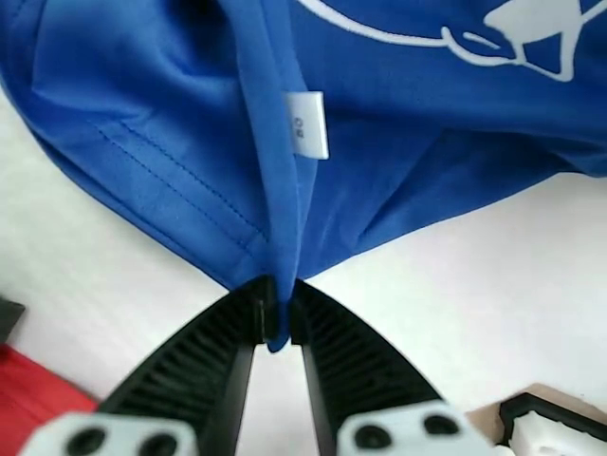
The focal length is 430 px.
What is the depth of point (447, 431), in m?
0.08
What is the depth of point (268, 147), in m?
0.14
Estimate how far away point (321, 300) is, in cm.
12.1
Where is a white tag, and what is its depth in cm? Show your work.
Pixel: (307, 124)
Edge pixels: (303, 91), (311, 158)
Size in pixels = sqrt((311 - 303)^2 + (158 - 91)^2) = 67 px
Actual size ≈ 2.1 cm
Distance = focal length * actual size / size in pixels = 430 * 2.1 / 67 = 13.5 cm
